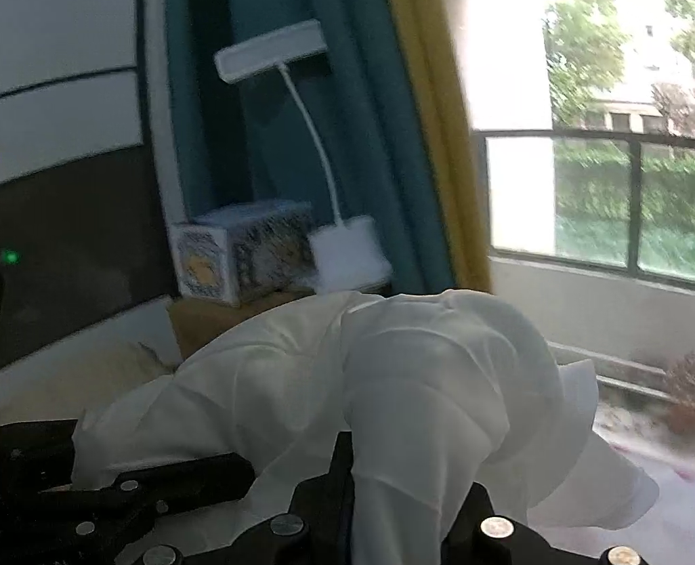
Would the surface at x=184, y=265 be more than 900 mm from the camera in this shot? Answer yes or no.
no
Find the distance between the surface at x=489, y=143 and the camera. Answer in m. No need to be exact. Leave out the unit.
1.81
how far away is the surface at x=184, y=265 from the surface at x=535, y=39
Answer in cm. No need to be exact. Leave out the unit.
175
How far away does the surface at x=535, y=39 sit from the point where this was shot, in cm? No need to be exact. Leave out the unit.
149
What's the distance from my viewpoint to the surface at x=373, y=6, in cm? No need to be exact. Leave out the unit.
32
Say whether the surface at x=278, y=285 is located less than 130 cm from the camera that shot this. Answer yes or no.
yes
